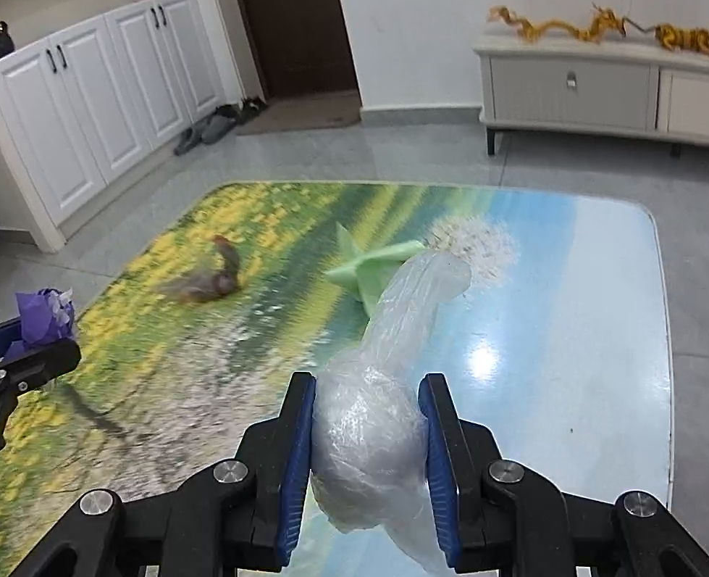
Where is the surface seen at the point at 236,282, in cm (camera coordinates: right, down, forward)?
(-11.4, -0.6, 42.3)

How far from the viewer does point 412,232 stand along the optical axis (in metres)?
0.436

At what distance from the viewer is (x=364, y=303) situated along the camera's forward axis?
345mm

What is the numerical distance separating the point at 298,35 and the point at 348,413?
9.257 ft

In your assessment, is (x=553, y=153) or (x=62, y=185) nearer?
(x=553, y=153)

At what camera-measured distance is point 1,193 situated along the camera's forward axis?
172.6cm

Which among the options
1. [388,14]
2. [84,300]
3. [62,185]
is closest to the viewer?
[84,300]

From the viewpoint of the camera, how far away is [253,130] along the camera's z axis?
235.8cm

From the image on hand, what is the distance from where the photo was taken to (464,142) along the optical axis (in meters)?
1.657

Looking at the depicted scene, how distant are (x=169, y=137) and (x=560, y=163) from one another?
206.3cm

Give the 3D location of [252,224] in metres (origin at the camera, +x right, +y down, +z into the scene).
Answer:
(-0.122, -0.076, 0.522)

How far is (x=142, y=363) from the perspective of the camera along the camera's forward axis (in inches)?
14.74

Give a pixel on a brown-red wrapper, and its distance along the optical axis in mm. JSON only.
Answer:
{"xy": [207, 279], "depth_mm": 419}

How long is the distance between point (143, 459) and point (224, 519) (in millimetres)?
276

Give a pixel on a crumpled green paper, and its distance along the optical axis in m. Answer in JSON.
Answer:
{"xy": [366, 272], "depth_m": 0.349}

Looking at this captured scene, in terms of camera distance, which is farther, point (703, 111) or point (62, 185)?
point (62, 185)

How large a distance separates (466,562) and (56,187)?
2256 millimetres

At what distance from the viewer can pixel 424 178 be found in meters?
1.496

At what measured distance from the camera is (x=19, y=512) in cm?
26.0
